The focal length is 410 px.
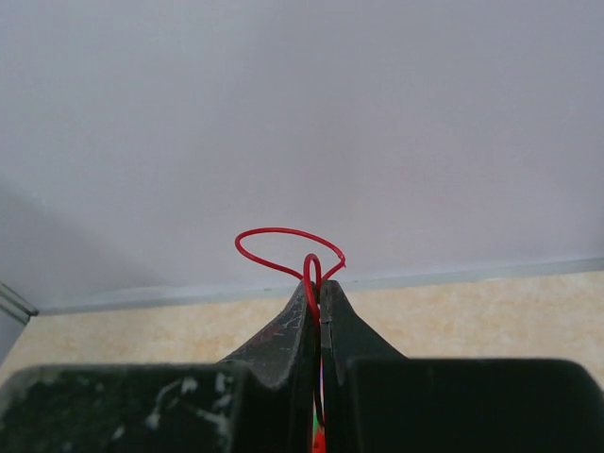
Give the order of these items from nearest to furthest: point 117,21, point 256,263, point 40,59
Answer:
point 117,21 < point 40,59 < point 256,263

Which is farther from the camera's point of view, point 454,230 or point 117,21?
point 454,230

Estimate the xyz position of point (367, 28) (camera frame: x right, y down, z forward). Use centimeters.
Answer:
(6.9, -20.6, 42.1)

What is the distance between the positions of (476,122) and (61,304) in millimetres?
857

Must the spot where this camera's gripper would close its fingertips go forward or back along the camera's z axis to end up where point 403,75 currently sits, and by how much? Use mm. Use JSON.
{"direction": "forward", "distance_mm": 303}

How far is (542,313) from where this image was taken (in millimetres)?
570

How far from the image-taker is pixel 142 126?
1.793 feet

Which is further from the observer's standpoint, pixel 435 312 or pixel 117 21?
pixel 435 312

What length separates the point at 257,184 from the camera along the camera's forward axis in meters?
0.595

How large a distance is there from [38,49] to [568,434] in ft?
1.972

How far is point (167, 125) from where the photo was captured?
21.31 inches

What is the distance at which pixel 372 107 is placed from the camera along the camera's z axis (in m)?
0.484

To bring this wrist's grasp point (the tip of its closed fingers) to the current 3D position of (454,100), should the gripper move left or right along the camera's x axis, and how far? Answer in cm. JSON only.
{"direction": "right", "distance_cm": 17.1}

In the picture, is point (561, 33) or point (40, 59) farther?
point (40, 59)

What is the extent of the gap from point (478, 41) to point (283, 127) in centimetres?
24.3

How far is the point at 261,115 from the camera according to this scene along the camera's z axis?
512mm

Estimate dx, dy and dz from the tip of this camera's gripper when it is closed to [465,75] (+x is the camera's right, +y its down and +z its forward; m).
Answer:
(0.175, -0.189, 0.293)

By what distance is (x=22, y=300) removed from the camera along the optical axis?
0.889m

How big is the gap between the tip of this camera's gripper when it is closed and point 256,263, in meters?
0.584

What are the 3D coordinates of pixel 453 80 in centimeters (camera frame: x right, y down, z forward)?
(17.1, -16.4, 44.7)

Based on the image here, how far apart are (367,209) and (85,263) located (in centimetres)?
53.8

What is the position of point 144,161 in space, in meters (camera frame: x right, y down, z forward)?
(-0.219, -0.091, 0.590)

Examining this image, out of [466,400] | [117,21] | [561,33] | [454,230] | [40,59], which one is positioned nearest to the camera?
[466,400]

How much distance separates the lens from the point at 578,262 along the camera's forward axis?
61.1 centimetres

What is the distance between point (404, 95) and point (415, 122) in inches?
1.51

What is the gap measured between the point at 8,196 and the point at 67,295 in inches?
10.73

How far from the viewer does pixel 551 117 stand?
1.518 ft
